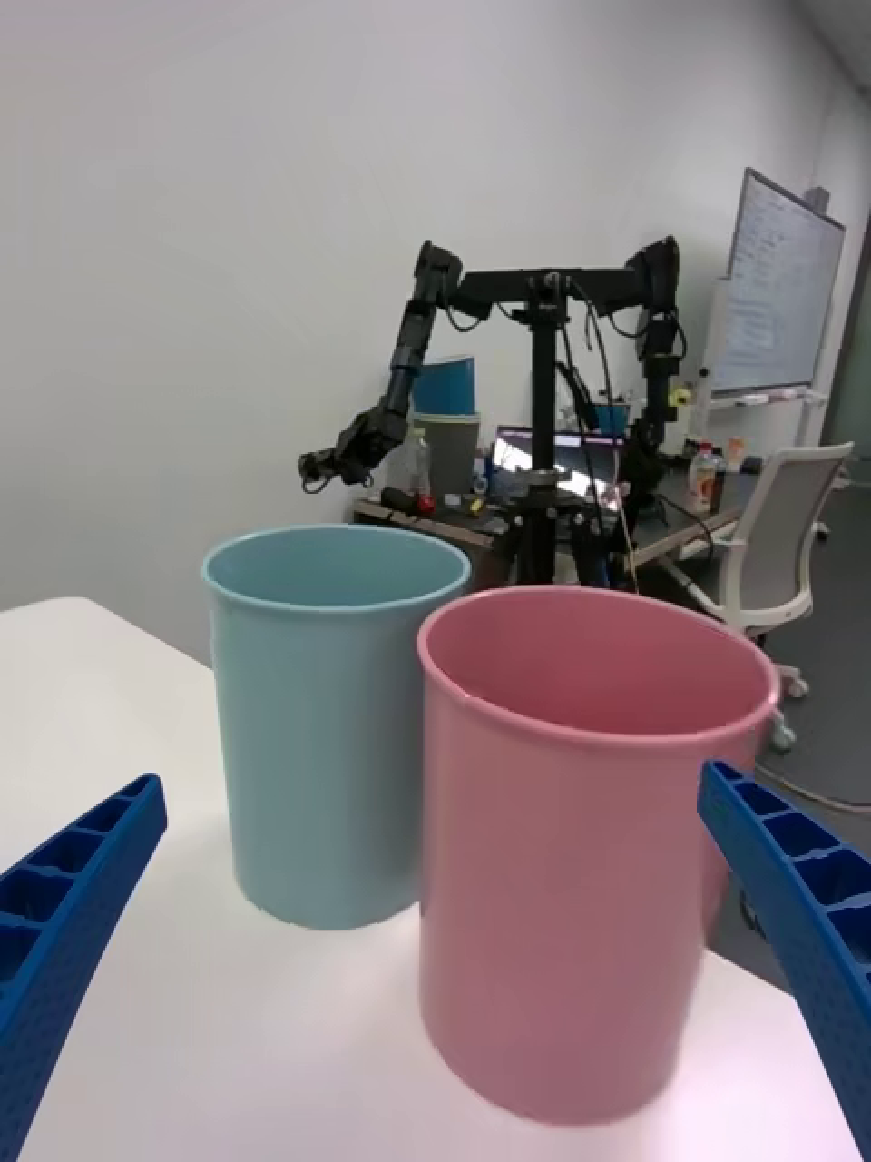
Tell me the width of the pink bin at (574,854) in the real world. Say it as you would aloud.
fourteen centimetres

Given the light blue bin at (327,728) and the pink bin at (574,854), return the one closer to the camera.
the pink bin

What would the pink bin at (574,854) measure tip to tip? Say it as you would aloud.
twenty-seven centimetres

